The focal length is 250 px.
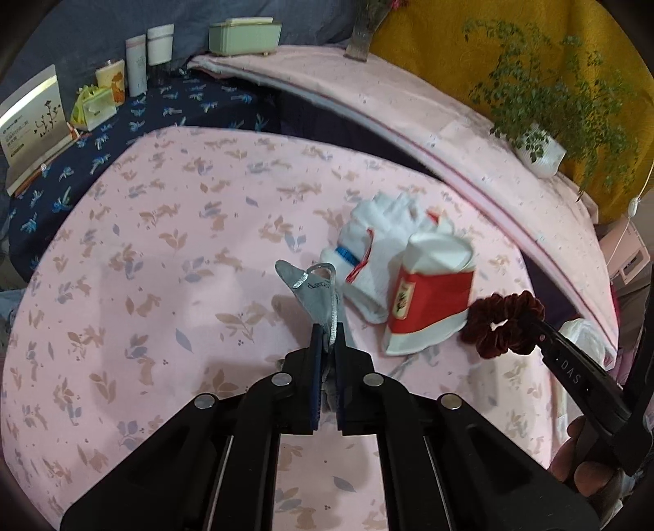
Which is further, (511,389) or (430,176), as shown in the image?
(430,176)

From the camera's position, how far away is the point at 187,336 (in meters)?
0.166

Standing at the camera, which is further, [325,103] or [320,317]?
[325,103]

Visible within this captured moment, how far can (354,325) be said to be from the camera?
0.204 meters

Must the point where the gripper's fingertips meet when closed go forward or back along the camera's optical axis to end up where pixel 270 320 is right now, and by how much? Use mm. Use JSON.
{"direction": "forward", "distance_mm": 59}

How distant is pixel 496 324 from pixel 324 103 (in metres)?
0.449

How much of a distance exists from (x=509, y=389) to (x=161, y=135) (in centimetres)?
59.8

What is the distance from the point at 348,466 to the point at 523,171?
0.737 meters

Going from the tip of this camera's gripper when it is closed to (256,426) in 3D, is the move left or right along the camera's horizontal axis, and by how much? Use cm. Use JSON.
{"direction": "left", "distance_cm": 1.8}

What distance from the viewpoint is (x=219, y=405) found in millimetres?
60

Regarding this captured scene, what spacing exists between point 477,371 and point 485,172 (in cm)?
32.7

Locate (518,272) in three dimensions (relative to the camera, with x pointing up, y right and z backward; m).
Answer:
(-0.011, 0.284, -0.297)

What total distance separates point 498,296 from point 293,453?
224 mm

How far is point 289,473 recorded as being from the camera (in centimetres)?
13.0

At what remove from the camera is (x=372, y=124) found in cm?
37.9

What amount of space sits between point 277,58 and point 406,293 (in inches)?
29.22

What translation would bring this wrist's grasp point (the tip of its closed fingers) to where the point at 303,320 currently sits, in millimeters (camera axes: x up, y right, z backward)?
(-9, -19, -65)

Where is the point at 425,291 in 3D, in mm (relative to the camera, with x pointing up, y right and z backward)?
(-18, 68, -164)

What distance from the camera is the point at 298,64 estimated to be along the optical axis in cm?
51.1

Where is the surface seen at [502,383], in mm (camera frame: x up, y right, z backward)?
(-125, 184, -196)

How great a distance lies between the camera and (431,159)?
1.174ft

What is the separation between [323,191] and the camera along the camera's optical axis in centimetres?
28.1

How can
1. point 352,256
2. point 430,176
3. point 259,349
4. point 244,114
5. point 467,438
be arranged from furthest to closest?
point 244,114
point 430,176
point 352,256
point 259,349
point 467,438

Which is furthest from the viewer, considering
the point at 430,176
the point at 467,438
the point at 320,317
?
the point at 430,176

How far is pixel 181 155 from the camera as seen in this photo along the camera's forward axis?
0.285 meters

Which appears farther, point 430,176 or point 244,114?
point 244,114

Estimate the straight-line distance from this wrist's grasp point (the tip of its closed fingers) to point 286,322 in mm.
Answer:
70
